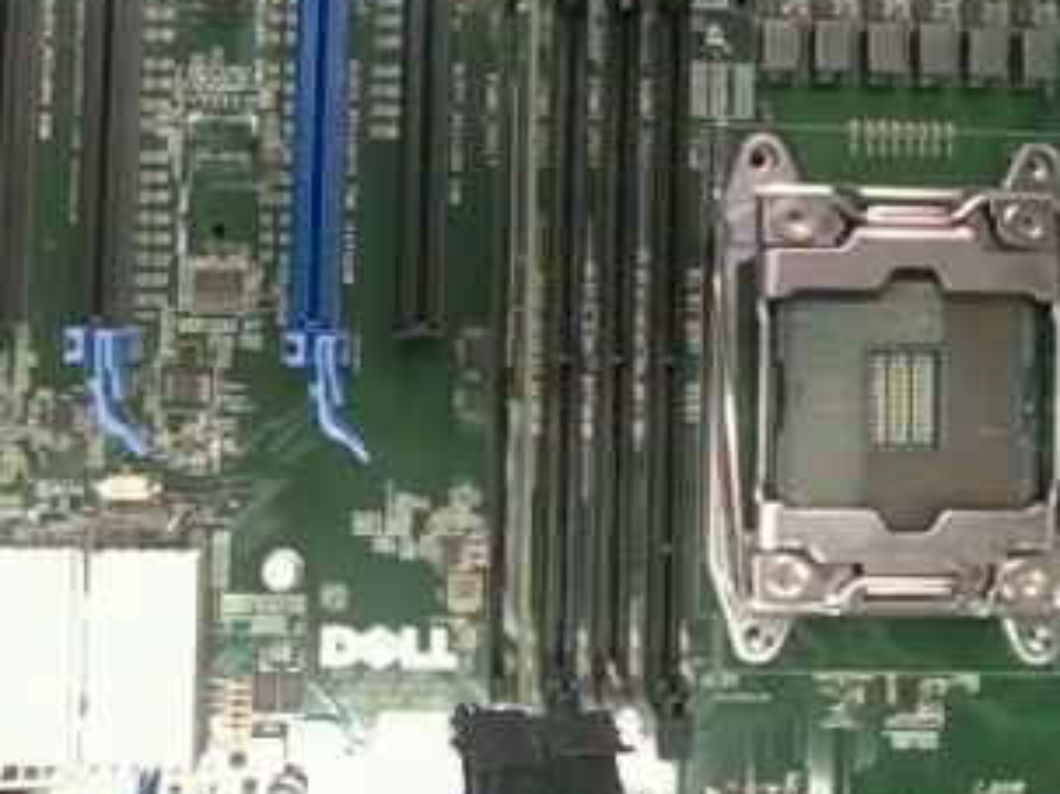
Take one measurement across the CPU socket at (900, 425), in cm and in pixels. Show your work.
True size ≈ 8.4 cm
Edge pixels: (900, 190), (900, 617)
Size in the image = 617 - 190 = 427 px
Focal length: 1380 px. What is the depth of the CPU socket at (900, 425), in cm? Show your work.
Distance from the camera = focal length × true size / size in the image = 1380 × 8.4 / 427 = 27.1 cm
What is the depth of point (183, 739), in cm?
25.9
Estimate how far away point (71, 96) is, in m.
0.274
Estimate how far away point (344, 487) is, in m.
0.271
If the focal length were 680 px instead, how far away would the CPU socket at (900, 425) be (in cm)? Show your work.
Distance from the camera = focal length × true size / size in the image = 680 × 8.4 / 427 = 13.4 cm
